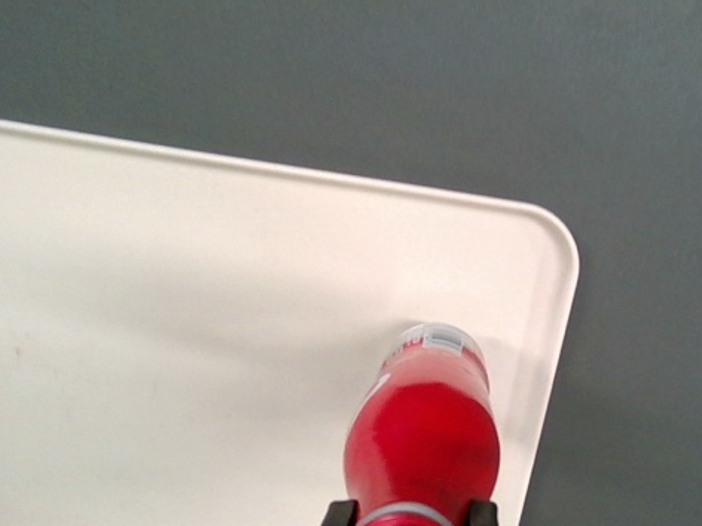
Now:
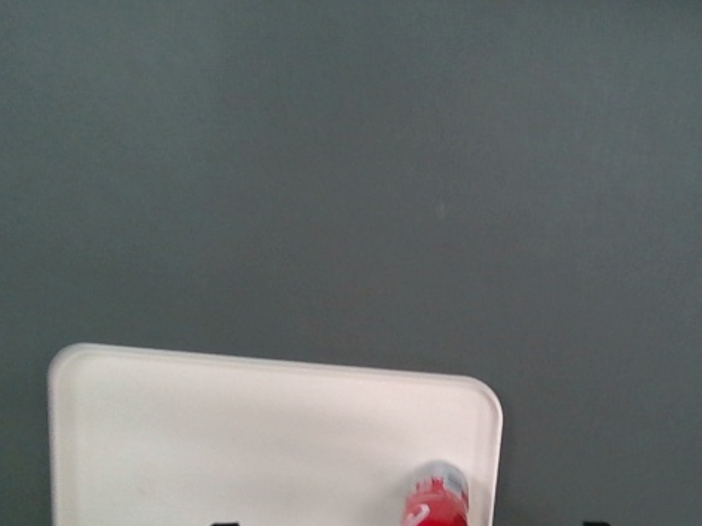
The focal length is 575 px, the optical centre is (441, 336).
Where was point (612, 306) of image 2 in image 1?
out of view
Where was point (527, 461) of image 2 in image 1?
[604, 335]
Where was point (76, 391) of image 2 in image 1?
out of view
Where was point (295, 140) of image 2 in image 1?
out of view
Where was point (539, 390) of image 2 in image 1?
[639, 225]
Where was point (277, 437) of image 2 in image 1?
[222, 274]
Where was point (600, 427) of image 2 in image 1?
out of view
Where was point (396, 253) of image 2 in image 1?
out of view
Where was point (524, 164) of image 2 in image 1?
out of view
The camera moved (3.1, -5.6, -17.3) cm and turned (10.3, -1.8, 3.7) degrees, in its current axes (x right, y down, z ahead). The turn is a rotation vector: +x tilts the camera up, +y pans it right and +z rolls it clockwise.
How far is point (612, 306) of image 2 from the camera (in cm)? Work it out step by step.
Same point in image 1: out of view, so can't triangulate
Depth ≈ 46.9 cm
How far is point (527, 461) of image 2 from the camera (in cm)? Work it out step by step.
Same point in image 1: (604, 335)
Lens distortion: small
With the camera's turn undone = (604, 335) rotated by (-10.3, 1.8, -3.7) degrees = (629, 428)
Shift in x = 629 − 527 = 102 px
Pixels from centre = 629 − 441 = 188 px
Depth = (focal length × move right − pixels from centre × move ahead) / shift = (575 × 3.1 − 188 × (-17.3)) / 102 = (1782.5 − (-3252.4)) / 102 = 5034.9 / 102 = 49.4 cm
